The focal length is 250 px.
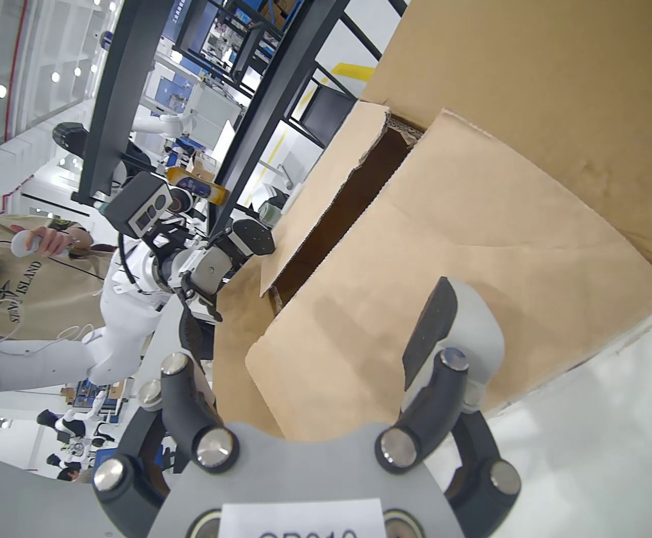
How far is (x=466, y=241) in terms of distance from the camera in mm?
124

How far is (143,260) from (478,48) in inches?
16.09

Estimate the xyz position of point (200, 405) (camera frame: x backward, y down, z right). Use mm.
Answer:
(-71, 39, -33)

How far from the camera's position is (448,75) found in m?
0.172

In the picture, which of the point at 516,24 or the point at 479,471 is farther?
the point at 516,24

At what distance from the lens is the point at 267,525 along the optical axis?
0.150 feet

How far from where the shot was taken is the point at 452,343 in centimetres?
7.7

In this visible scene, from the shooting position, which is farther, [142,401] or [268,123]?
[268,123]

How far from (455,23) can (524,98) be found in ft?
0.345

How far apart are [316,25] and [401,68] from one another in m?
0.508

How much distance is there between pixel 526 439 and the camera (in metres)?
0.207

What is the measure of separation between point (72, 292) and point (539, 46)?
103.6cm

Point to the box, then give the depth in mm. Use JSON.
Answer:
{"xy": [509, 66], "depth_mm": 134}

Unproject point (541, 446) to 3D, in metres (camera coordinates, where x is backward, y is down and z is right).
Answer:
(-0.197, 0.153, 0.200)

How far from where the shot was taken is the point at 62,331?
64.4 centimetres

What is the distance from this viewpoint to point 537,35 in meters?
0.121

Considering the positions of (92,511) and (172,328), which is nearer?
(172,328)

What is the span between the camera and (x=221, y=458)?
5.4 centimetres
